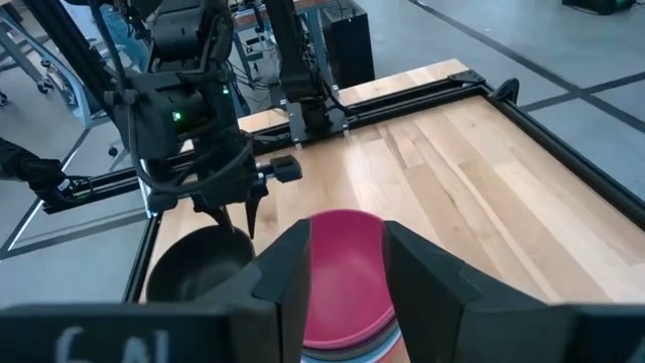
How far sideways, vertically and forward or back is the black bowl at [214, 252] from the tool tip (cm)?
Relative to the gripper's fingertips, the black bowl at [214, 252] is positioned 17.7 cm to the left, 22.5 cm down and 33.1 cm forward.
